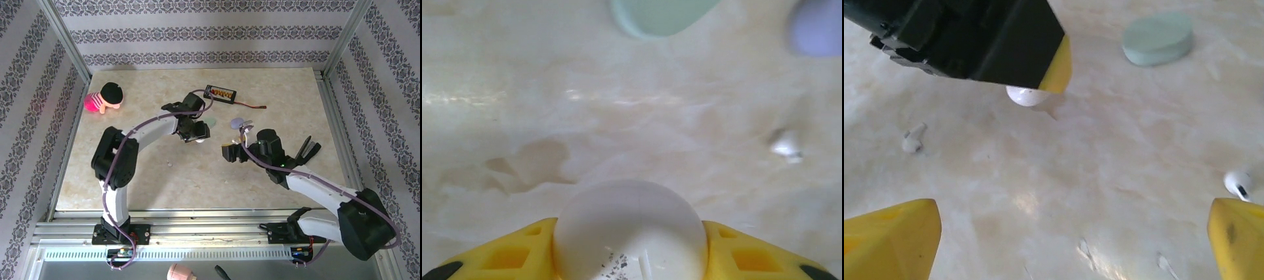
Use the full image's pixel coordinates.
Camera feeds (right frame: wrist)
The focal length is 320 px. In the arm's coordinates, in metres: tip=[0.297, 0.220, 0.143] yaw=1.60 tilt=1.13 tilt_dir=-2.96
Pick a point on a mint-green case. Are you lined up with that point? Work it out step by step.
Mint-green case: pixel (1158, 38)
Going straight down, the gripper lands at: (1140, 277)
Error right in the image ≈ 0.041 m
Error up in the image ≈ 0.166 m
Image right, in the arm's axes = (cos(yaw), sin(yaw)) = (cos(1.60), sin(1.60)) = (-0.029, 1.000)
Image up, in the arm's axes = (-sin(yaw), cos(yaw)) = (-1.000, -0.029)
Move = error right * image right + error up * image up = 0.041 * (-0.029, 1.000) + 0.166 * (-1.000, -0.029) = (-0.167, 0.036) m
Goal = tip + move = (0.297, 0.220) + (-0.167, 0.036) = (0.130, 0.256) m
Distance to move = sqrt((-0.167)^2 + 0.036^2) = 0.171 m
Lined up (within 0.02 m)? 0.171 >= 0.02, so no
